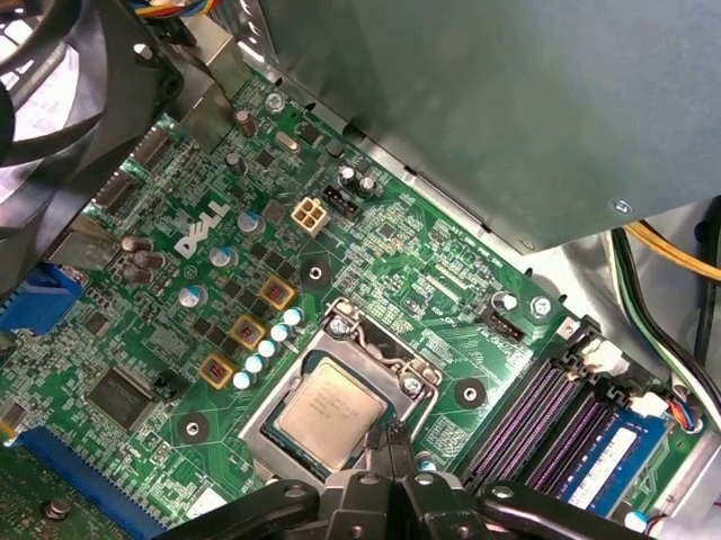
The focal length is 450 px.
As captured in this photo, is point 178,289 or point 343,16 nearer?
point 343,16

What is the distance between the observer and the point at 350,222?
0.177 meters

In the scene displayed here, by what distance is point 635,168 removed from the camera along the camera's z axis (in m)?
0.095

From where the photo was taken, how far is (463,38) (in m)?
0.097

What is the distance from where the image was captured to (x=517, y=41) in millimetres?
87

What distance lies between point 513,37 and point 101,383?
0.576 feet

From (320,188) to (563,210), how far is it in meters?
0.091

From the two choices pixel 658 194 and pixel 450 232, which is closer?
pixel 658 194

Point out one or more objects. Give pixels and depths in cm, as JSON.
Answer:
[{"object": "cpu", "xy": [330, 412], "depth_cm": 16.5}, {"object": "blue stick", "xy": [614, 457], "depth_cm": 14.8}, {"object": "big grey metal box", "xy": [473, 101], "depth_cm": 11.5}, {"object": "metal-framed socket", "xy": [352, 333], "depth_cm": 17.0}, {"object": "green motherboard", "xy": [213, 304], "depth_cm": 17.4}]

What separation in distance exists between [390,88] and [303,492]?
11.6 cm

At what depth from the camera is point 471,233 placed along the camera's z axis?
0.183 m

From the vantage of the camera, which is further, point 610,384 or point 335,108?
point 335,108

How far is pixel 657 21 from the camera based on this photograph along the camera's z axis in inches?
2.58

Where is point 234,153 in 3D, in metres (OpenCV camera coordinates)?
(-0.048, -0.046, 0.168)

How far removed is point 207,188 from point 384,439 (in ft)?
0.383

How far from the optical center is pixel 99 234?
0.160 metres

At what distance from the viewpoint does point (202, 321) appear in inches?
6.80

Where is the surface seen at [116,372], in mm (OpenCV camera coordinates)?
(-94, 38, 170)
